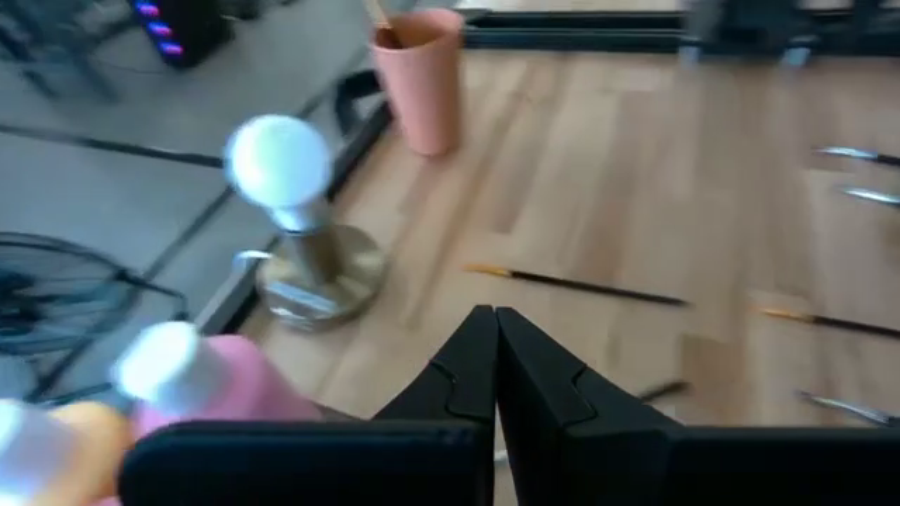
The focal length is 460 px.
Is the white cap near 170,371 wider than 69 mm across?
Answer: No
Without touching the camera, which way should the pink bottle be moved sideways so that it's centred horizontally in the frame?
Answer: Right
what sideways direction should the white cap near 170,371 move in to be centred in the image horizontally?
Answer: Right
